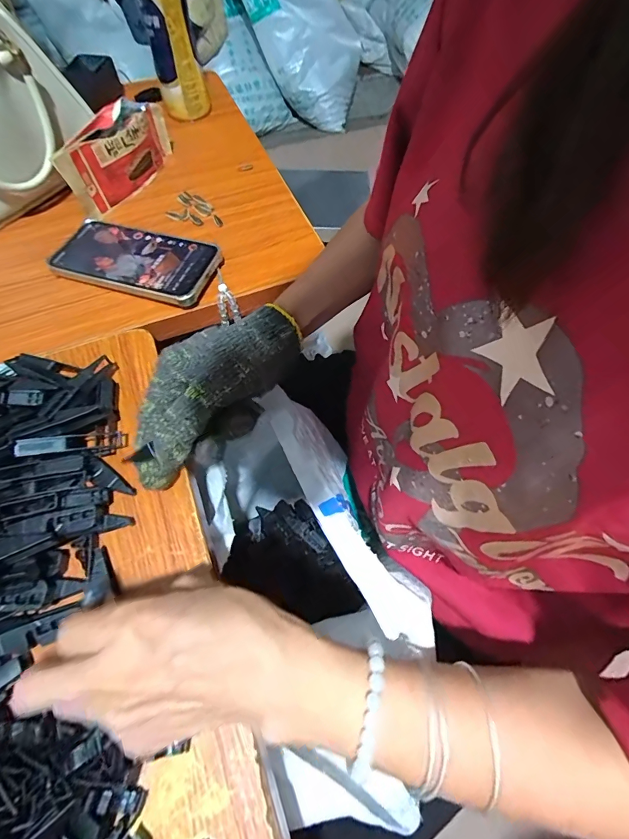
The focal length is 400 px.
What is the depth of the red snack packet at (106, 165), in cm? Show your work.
Edges: (68, 186), (164, 115)
Real size ≈ 14.0 cm
Size in pixels = √((164 − 68)² + (186 − 115)²) = 119 px
Distance from the camera = focal length × real size / size in pixels = 400 × 14.0 / 119 = 47.1 cm
